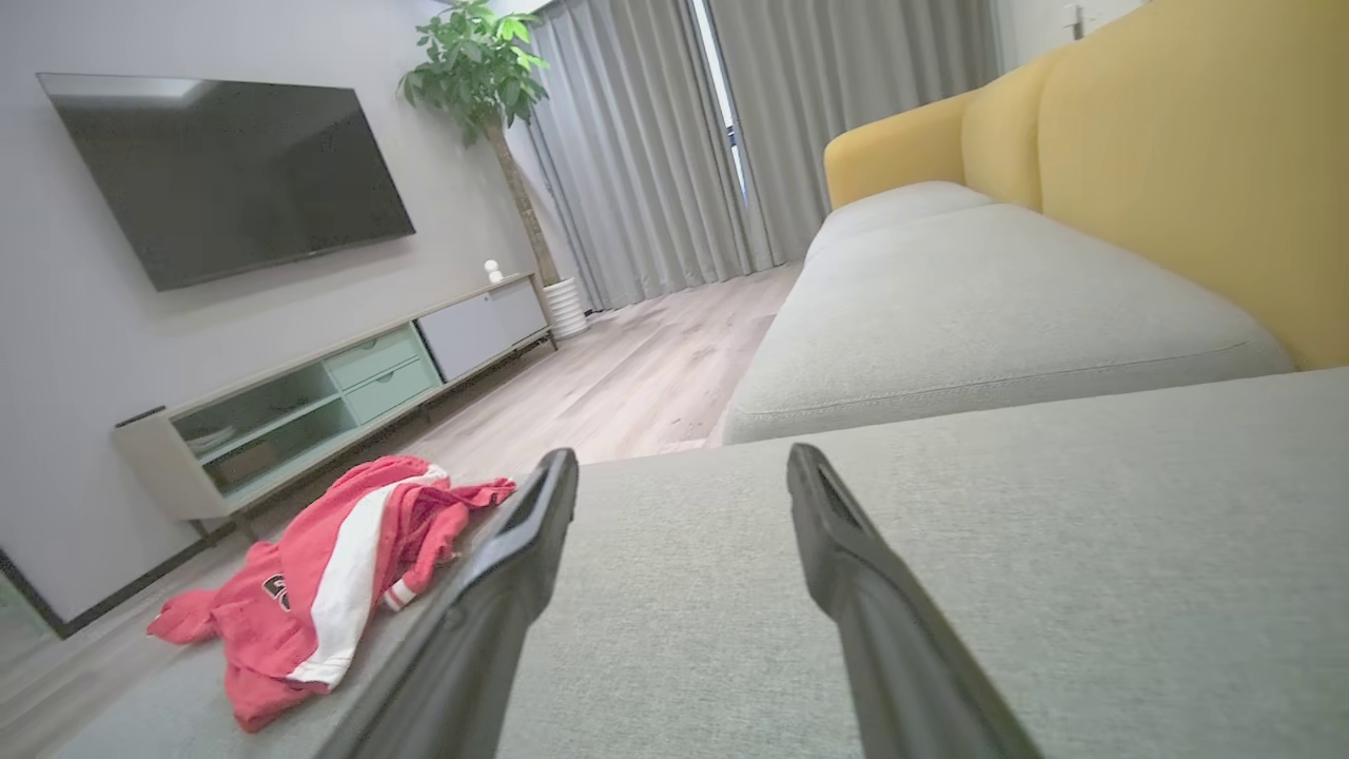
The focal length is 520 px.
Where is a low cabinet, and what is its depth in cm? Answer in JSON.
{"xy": [315, 412], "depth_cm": 205.5}
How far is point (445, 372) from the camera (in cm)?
240.4
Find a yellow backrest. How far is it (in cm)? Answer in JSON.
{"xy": [1159, 158], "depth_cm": 67.5}
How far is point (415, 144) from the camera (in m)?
2.823
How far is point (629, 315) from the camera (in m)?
3.549
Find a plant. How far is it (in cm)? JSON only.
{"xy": [475, 53], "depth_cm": 270.3}
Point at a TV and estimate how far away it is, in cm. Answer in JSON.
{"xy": [221, 158], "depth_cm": 190.7}
